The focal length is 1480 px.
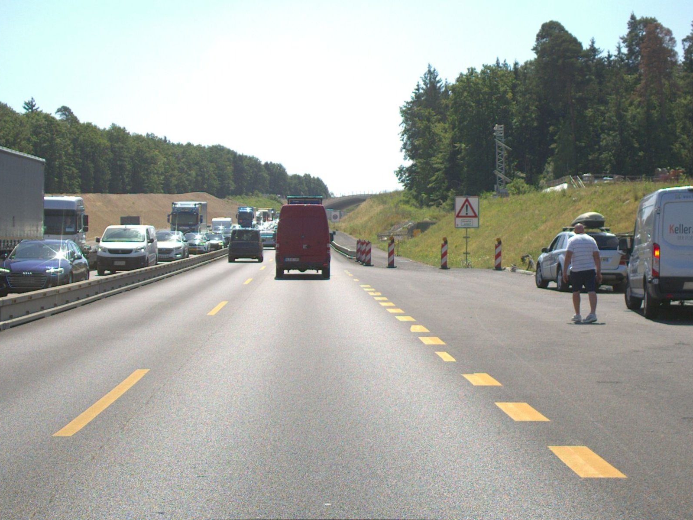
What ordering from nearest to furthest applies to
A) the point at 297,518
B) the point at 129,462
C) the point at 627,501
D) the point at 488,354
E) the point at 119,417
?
the point at 297,518 < the point at 627,501 < the point at 129,462 < the point at 119,417 < the point at 488,354

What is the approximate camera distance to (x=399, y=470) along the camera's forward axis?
32.8 feet

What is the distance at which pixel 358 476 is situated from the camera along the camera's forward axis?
9.62m

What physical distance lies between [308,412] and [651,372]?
5894mm

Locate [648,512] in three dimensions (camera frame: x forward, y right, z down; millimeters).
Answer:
(8478, 1717, 1426)

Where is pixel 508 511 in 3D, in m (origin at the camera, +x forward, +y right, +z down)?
(8.50, 0.92, 1.43)

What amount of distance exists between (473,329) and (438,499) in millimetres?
16096

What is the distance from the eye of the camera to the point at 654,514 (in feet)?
27.5

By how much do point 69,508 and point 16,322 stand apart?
51.0 ft

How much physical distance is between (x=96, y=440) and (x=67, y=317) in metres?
16.6

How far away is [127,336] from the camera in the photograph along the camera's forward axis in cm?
2257

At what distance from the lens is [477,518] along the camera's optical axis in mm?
8238

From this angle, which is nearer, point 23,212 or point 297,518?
point 297,518

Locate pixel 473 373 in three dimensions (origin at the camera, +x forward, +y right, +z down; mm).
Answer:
(16971, 1446, 1285)

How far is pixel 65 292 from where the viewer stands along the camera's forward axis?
1128 inches

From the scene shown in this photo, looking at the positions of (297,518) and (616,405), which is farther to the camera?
(616,405)

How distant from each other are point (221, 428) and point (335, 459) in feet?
6.45

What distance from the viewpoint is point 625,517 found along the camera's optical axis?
8434mm

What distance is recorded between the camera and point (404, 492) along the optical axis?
8.89 meters

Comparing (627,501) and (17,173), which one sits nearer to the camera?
(627,501)

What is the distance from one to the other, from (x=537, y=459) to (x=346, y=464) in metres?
1.40

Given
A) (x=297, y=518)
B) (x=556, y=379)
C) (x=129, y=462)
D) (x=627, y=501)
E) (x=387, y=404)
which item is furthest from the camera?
(x=556, y=379)

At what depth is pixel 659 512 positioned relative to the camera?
333 inches
